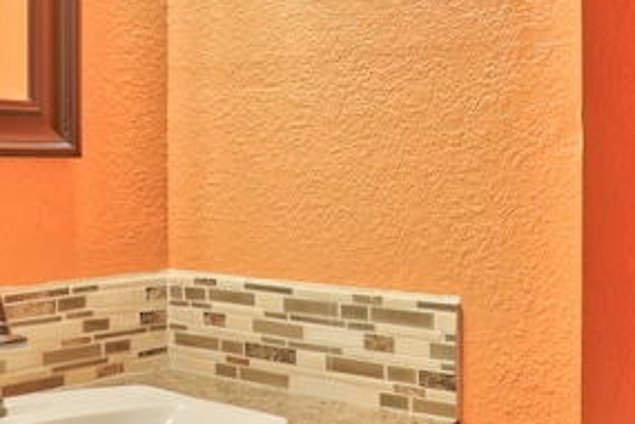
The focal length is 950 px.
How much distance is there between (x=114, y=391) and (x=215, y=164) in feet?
1.23

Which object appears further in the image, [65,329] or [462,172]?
[65,329]

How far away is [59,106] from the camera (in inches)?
55.6

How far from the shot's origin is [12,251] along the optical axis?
1.37m

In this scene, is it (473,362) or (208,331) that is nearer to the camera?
(473,362)

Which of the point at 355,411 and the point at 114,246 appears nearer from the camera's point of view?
the point at 355,411

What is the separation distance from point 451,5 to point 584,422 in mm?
530

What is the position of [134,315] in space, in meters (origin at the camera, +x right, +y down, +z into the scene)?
(-0.28, 0.16, 1.51)

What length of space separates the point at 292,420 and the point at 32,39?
657mm

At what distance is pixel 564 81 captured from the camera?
3.53ft

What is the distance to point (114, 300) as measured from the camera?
148 cm

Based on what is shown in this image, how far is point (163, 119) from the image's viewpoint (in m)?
1.55

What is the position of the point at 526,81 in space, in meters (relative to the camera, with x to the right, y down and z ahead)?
(0.25, -0.16, 1.11)

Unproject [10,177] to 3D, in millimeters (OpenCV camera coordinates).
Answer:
(-429, -49, 1368)

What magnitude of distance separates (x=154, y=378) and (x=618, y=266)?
74cm

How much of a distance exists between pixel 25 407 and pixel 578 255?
71 centimetres

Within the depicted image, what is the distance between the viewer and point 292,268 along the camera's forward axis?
54.2 inches

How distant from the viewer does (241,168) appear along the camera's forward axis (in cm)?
144

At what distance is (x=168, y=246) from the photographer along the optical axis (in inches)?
61.5

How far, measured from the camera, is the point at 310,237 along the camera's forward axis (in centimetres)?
135

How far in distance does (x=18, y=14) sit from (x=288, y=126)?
41 centimetres
